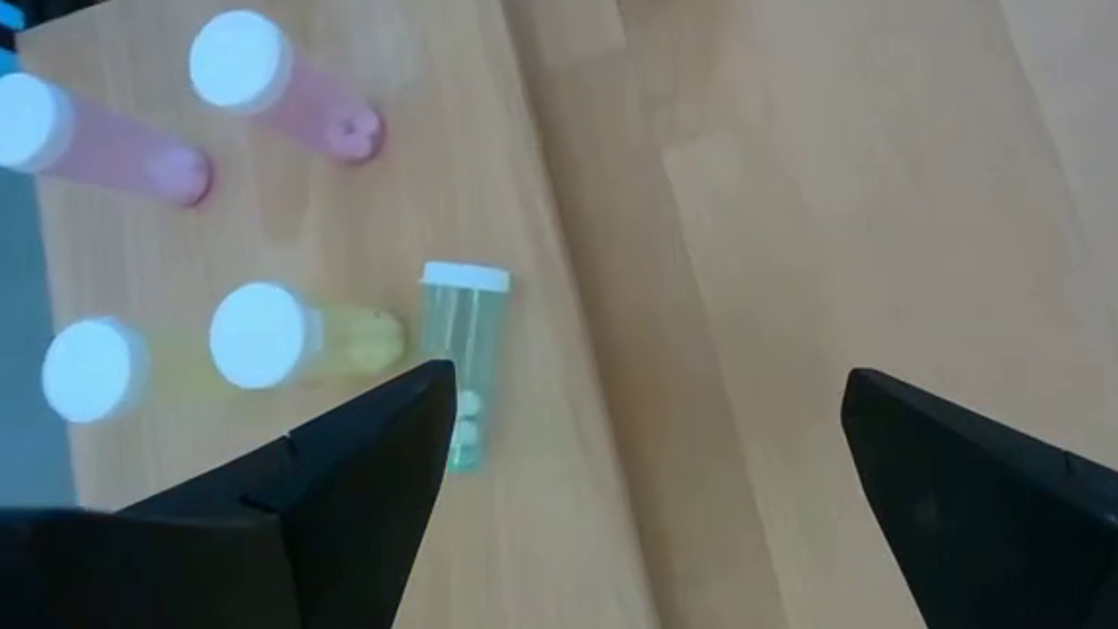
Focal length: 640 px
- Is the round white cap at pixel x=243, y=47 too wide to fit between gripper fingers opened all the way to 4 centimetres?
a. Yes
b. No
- b
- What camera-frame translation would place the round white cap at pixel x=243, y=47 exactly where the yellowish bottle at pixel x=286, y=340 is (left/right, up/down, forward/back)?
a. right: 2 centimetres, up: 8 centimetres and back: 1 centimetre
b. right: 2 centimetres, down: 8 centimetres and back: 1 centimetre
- b
